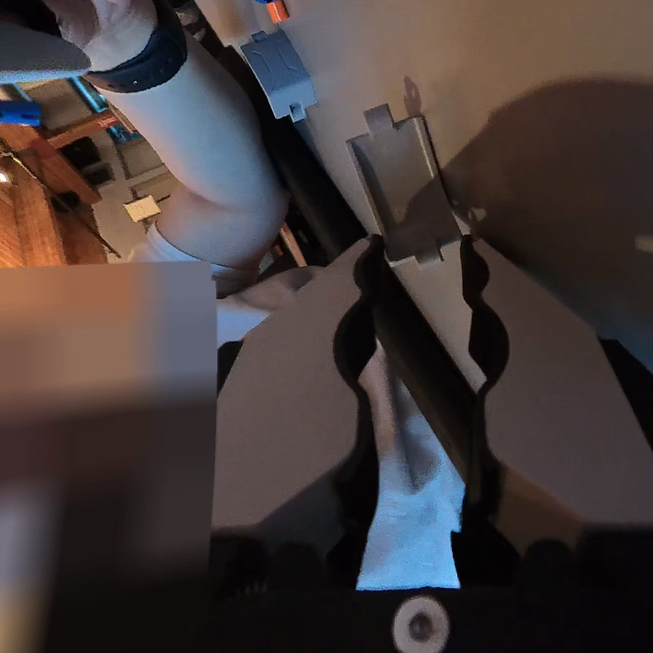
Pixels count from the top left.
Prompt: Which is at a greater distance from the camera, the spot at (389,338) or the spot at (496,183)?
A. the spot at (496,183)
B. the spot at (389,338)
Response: B

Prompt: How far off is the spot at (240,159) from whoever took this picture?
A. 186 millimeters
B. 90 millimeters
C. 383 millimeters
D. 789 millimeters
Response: C

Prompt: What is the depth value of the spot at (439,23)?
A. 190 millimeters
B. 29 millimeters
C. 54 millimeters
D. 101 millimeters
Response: D

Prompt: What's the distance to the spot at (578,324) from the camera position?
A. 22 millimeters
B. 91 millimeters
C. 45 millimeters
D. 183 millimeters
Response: B

